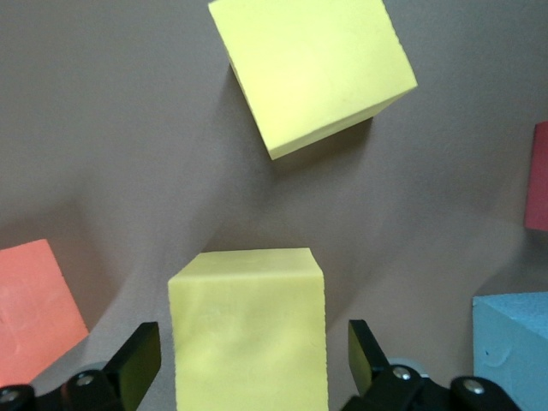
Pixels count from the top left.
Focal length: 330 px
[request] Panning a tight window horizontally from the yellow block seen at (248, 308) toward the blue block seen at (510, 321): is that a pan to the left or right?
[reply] right
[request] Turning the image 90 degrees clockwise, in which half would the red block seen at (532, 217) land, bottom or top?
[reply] bottom
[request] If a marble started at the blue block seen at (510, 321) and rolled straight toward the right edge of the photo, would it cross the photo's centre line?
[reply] no
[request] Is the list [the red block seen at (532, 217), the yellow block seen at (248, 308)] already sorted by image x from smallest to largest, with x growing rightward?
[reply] no
